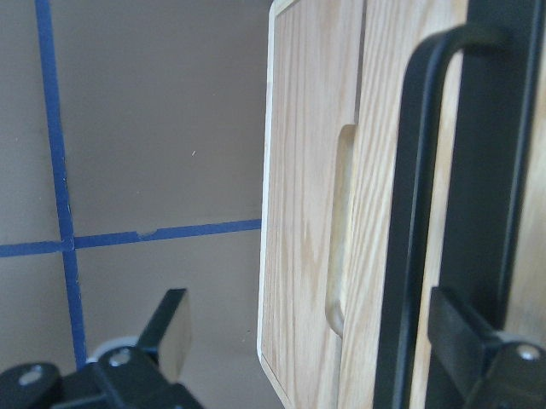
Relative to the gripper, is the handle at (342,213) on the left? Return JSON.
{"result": false}
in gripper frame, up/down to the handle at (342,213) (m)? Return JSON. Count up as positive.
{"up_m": 0.017}
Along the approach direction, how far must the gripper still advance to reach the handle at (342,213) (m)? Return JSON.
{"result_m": 0.080}
